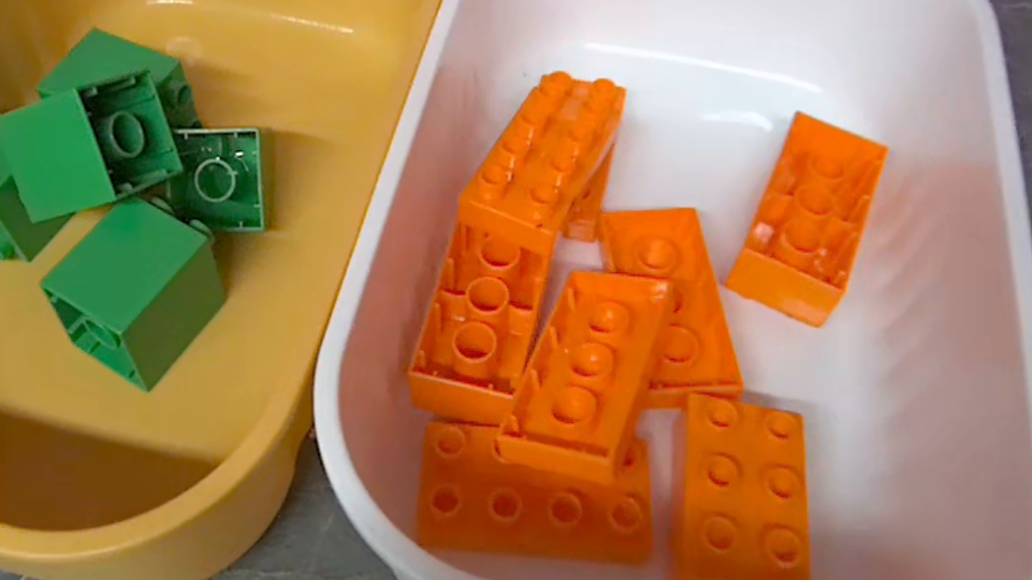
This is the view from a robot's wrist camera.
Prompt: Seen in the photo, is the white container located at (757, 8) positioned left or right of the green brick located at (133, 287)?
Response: right

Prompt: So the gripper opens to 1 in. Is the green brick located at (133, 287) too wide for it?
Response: yes

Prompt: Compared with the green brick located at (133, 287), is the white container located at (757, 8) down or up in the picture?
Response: up

